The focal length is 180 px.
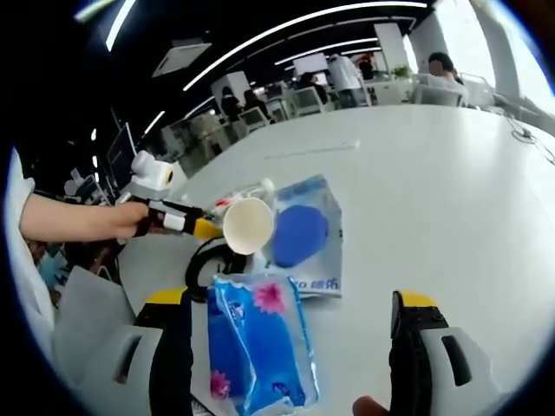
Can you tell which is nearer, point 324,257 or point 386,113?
point 324,257

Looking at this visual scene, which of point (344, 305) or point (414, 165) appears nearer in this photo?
point (344, 305)

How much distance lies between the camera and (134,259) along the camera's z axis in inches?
15.33

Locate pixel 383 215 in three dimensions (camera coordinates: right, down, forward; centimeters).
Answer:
(13.3, 0.5, 23.5)

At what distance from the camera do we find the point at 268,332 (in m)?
0.136

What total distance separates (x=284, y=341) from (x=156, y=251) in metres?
0.418

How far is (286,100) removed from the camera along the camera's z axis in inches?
127.90

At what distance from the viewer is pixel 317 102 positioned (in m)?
2.318

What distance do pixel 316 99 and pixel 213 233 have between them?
2.658 metres

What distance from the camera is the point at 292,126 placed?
0.864 m

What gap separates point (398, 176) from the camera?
0.950 ft

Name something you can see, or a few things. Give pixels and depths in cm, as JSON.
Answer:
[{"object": "wipe packet", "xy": [305, 232], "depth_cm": 24.9}, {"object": "cup", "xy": [249, 224], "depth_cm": 23.6}, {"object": "blue tissue pack", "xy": [260, 342], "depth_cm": 12.7}]

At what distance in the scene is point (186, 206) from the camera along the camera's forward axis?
1.045ft

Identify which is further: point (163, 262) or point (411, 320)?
point (163, 262)

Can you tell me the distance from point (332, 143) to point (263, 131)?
0.679 metres

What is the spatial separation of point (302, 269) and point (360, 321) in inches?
3.67

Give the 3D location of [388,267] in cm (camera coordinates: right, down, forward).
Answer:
(10.9, 6.2, 17.6)

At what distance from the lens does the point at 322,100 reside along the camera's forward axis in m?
2.348
